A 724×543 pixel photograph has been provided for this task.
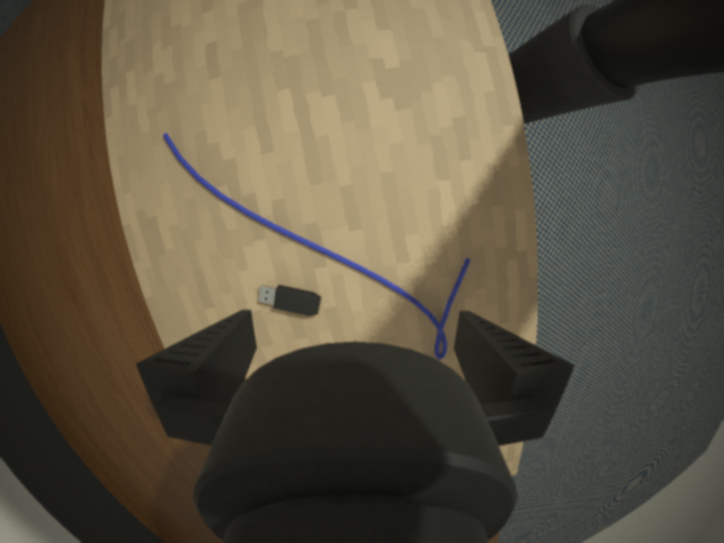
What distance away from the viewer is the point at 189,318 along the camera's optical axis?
22.5 centimetres

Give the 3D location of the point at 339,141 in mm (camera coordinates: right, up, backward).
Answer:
(-14, 85, -194)

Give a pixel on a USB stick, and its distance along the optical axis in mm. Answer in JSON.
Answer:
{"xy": [291, 299], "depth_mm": 213}

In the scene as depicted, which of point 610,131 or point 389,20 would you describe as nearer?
point 389,20

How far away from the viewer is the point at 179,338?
0.230 meters

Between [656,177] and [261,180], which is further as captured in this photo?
[656,177]

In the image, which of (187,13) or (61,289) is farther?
(61,289)

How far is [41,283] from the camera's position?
21.4 centimetres

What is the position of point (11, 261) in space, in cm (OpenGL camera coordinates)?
(-41.9, 1.2, -20.4)

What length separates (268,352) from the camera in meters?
0.235

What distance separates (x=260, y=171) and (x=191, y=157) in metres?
0.055

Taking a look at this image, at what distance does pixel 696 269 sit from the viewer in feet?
3.832

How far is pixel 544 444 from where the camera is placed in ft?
4.692

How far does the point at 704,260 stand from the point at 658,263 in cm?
64.2

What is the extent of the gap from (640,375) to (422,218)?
2181mm

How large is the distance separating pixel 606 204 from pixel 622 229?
170 mm

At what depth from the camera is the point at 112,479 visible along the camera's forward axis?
0.304 m

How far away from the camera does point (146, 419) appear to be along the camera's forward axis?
0.261m
